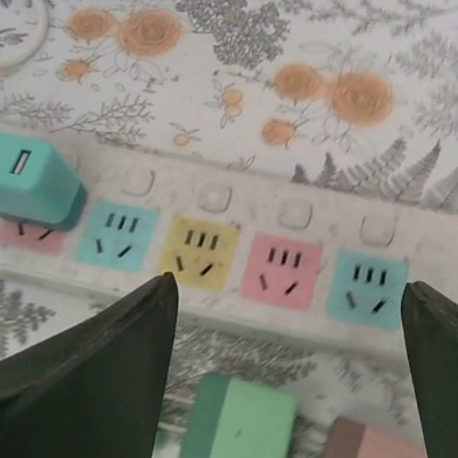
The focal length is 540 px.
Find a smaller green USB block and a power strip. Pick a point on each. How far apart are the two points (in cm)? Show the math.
Smaller green USB block: pixel (239, 428), depth ≈ 23.2 cm
Power strip: pixel (299, 265), depth ≈ 25.8 cm
Offset in the image plane ≈ 7.4 cm
Depth offset = 25.8 - 23.2 = 2.6 cm
Total distance = √(offset in the image plane² + depth offset²) = √(7.4² + 2.6²) = 7.8 cm
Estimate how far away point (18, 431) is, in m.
0.07
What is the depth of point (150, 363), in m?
0.12
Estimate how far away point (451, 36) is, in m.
0.35
